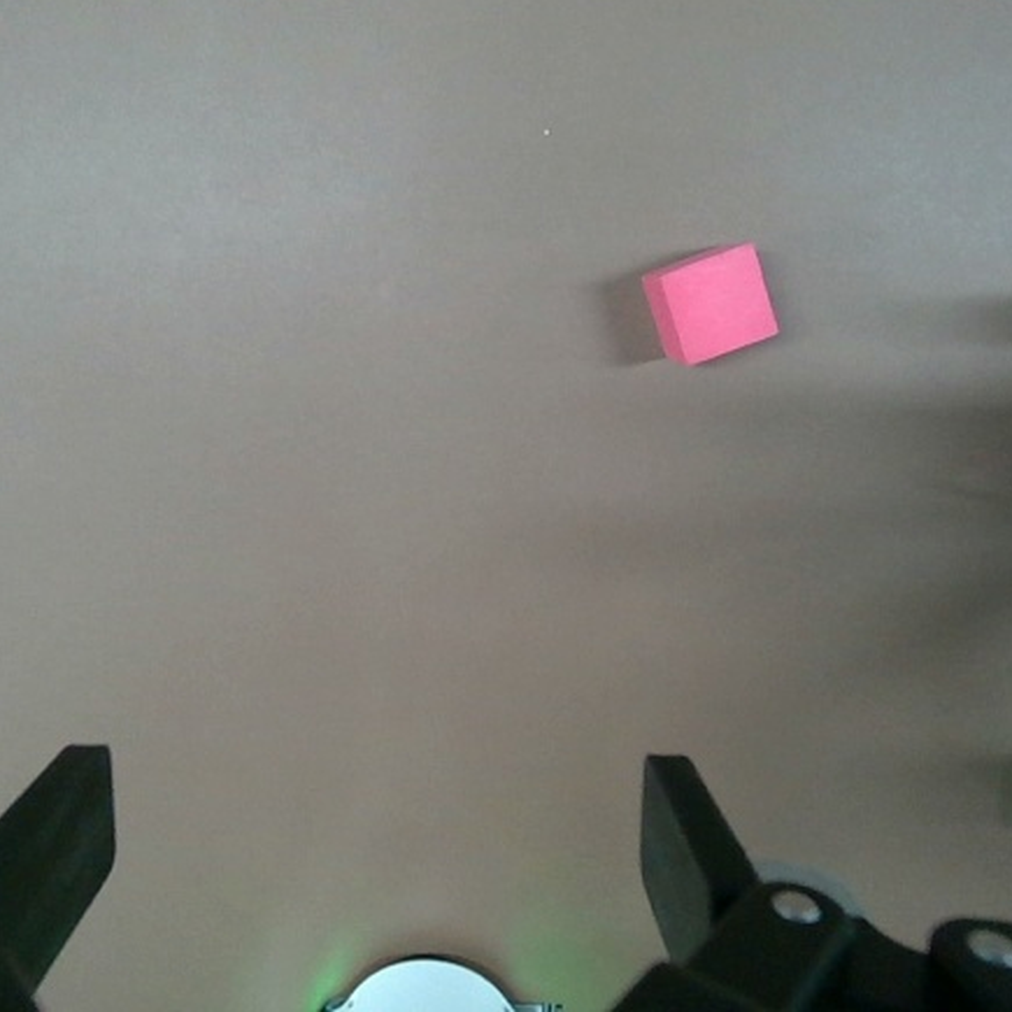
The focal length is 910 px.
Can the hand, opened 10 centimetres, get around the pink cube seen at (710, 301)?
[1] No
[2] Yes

[2]

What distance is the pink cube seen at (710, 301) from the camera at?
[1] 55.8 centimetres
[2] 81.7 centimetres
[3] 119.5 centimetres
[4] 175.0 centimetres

[1]

